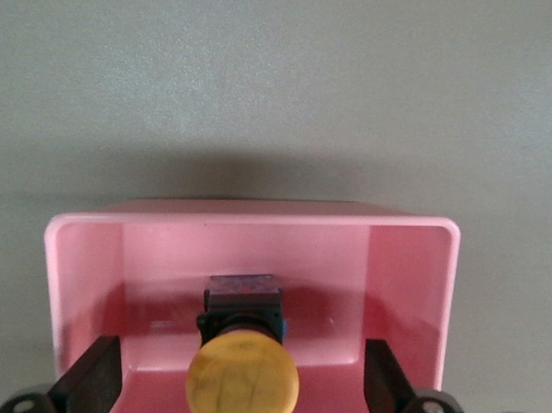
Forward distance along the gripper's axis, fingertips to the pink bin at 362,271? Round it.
0.06 m
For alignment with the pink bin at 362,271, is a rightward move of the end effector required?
yes
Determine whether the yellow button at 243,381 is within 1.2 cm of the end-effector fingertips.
no
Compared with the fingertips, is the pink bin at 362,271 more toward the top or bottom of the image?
top
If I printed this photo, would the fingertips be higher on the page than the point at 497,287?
no
